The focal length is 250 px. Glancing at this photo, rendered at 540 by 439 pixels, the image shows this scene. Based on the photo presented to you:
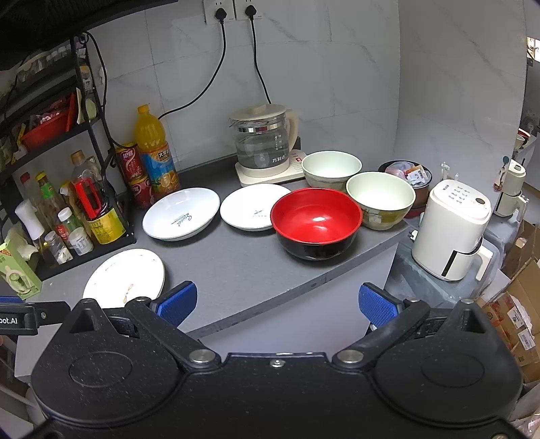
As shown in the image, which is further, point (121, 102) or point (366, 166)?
point (366, 166)

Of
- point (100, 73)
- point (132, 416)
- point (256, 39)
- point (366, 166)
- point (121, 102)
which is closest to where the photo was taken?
point (132, 416)

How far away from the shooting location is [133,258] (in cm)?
47.1

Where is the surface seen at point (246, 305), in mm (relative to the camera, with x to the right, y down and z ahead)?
(-50, 135, 396)

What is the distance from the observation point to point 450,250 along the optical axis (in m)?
0.578

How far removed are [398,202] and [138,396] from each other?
572 millimetres

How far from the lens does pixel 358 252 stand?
0.464 metres

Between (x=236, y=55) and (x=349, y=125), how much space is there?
1.720ft

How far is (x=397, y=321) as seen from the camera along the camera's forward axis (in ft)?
0.234

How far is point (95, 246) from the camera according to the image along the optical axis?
0.533 m

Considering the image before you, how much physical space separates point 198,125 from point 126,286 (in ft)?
1.605

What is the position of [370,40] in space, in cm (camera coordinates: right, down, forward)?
(35.9, -70.5, 72.8)

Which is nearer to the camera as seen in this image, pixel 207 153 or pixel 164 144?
pixel 164 144

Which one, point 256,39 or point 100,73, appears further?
point 256,39

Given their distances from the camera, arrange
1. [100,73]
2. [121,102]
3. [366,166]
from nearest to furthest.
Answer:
[100,73], [121,102], [366,166]

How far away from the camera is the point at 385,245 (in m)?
0.489

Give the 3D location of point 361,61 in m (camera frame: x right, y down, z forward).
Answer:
(0.324, -0.613, 0.773)

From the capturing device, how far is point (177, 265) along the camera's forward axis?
0.480m

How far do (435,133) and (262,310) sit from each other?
0.972 meters

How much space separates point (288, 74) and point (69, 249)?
2.746ft

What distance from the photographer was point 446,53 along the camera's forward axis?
62.5 cm

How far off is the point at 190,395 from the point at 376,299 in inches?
3.62

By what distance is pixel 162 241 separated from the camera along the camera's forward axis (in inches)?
21.44
